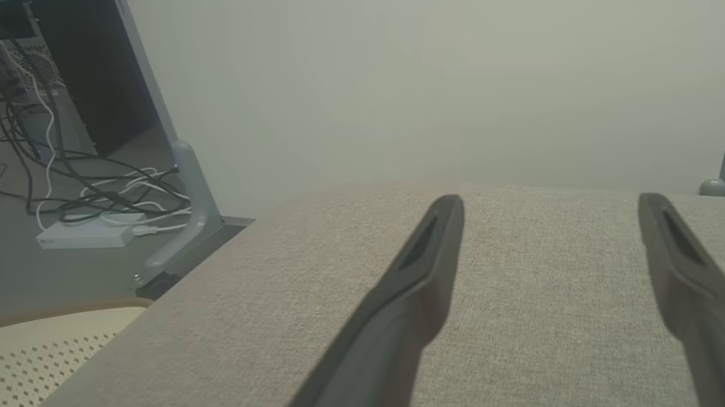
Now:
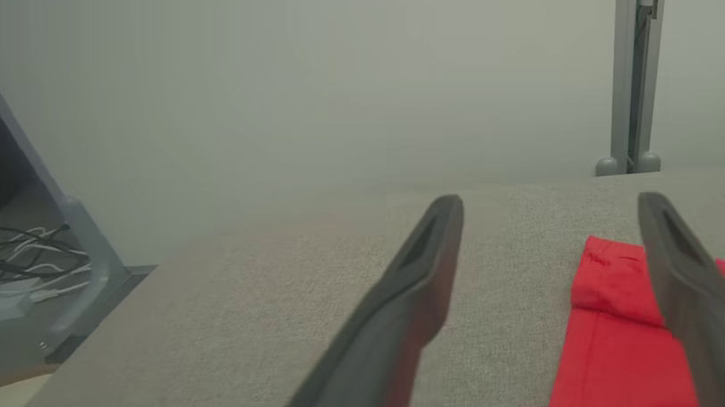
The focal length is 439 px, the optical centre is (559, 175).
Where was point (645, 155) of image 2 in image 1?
out of view
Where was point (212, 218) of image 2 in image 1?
[307, 182]
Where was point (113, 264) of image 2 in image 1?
[210, 211]
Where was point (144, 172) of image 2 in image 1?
[254, 128]
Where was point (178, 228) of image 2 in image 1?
[275, 187]
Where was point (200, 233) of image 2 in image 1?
[294, 194]
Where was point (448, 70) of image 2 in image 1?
[562, 63]
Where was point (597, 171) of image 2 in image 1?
[701, 190]
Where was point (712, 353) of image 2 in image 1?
on the gripper
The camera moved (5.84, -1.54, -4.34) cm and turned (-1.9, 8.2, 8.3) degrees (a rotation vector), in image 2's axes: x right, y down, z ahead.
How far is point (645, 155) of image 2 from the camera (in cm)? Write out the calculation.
Match in image 1: out of view, so can't triangulate
Depth by eye ~ 78.0 cm
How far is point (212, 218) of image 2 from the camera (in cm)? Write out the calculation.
Match in image 1: (307, 182)
Lens distortion: too large to triangulate
Depth by eye ~ 76.4 cm
